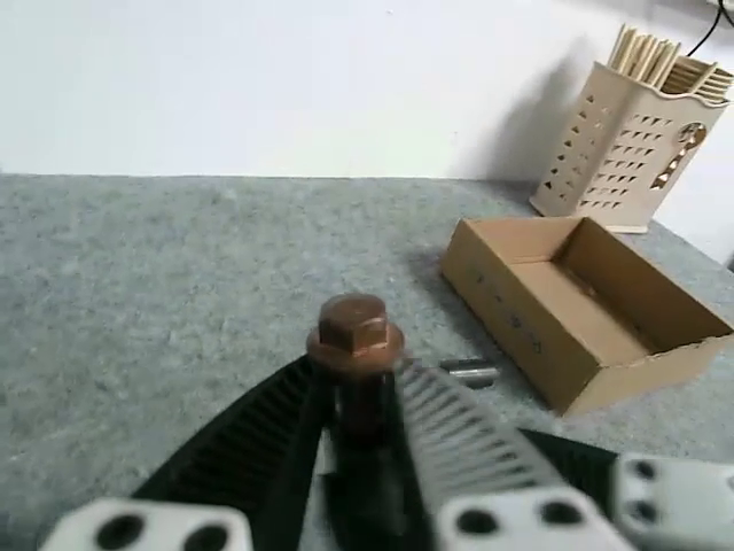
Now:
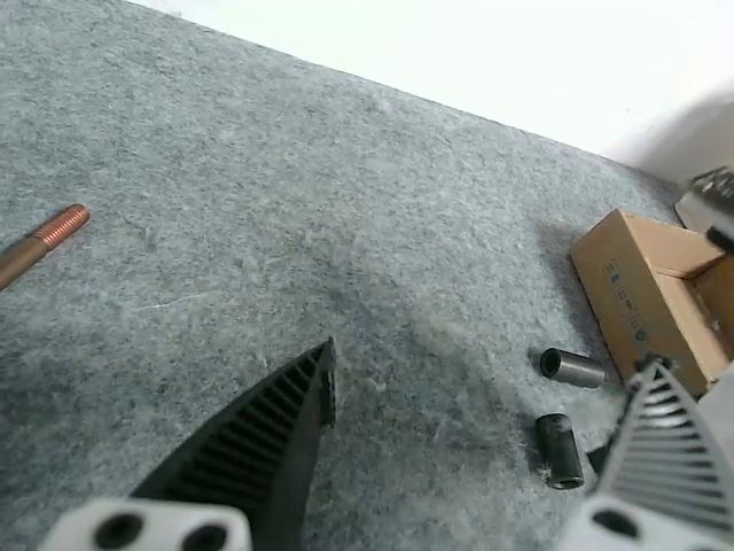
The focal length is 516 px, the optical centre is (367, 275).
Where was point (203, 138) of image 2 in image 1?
[44, 277]
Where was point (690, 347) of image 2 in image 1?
[555, 317]
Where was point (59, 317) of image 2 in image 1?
out of view
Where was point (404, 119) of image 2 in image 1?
[252, 201]
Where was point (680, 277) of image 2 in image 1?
[547, 259]
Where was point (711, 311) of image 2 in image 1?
[584, 280]
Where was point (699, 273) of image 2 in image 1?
[563, 250]
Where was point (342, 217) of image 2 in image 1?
[206, 308]
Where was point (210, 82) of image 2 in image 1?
[43, 223]
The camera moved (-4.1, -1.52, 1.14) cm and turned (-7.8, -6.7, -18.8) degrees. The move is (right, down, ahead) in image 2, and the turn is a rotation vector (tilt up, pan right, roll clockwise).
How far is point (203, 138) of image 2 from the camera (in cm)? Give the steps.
Match in image 1: (44, 277)
Lens distortion: small
Without the rotation = (44, 277) rotated by (7.8, 6.7, 18.8) degrees = (143, 119)
Disparity in x = 143 − 203 = -60 px
Pixels from centre = 143 − 367 = -224 px
Depth = (focal length × move right − pixels from centre × move ahead) ÷ disparity = (516 × (-4.1) − (-224) × 1.14) ÷ (-60) = (-2115.6 − (-255.36)) ÷ (-60) = -1860.24 ÷ (-60) = 31.0 cm
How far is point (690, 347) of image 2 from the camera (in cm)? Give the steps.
Match in image 1: (555, 317)
Lens distortion: small
Without the rotation = (555, 317) rotated by (7.8, 6.7, 18.8) degrees = (610, 319)
Disparity in x = 610 − 690 = -80 px
Pixels from centre = 610 − 367 = 243 px
Depth = (focal length × move right − pixels from centre × move ahead) ÷ disparity = (516 × (-4.1) − 243 × 1.14) ÷ (-80) = (-2115.6 − 277.02) ÷ (-80) = -2392.62 ÷ (-80) = 29.9 cm
